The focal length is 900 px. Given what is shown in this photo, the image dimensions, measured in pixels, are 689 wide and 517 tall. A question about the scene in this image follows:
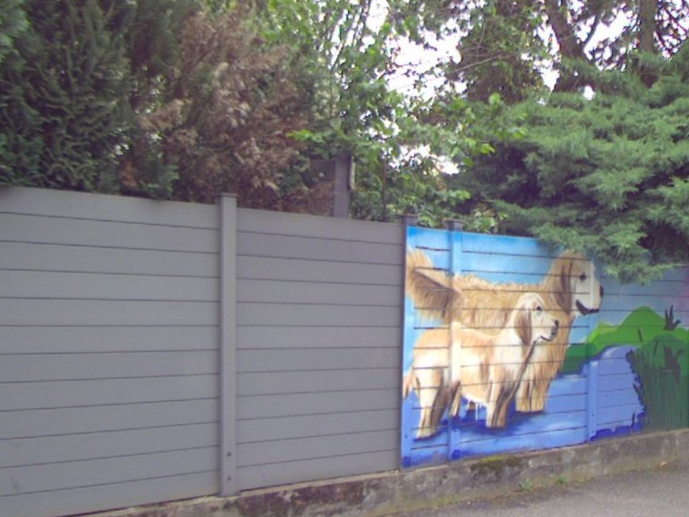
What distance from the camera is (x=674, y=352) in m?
9.11

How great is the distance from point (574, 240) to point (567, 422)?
1599mm

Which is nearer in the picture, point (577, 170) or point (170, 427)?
point (170, 427)

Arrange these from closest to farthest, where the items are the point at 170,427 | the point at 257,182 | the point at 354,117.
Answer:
the point at 170,427
the point at 257,182
the point at 354,117

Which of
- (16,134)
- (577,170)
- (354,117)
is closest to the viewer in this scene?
(16,134)

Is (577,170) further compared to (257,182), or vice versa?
(577,170)

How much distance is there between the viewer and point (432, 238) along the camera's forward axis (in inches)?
276

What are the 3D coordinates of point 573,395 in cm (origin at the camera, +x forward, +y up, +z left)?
(803, -121, -209)

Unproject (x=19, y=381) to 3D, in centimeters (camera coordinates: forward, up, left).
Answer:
(507, -66, 179)

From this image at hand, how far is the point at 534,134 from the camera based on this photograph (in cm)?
821

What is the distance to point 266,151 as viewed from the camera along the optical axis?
607 centimetres

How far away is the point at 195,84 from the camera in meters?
5.92

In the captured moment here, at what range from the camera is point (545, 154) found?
28.2 feet

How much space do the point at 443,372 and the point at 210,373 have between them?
2.10 meters

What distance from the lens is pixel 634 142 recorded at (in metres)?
8.06

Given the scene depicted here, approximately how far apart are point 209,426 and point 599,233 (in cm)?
390

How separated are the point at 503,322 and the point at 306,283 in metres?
2.07

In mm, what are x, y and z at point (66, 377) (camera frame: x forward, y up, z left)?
(5213, -656, 1574)

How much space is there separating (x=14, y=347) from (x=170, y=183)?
61.8 inches

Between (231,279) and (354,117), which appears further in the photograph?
(354,117)

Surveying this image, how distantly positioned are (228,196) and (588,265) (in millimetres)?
3813

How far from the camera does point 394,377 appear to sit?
22.1 ft

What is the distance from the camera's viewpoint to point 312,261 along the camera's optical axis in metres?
6.32
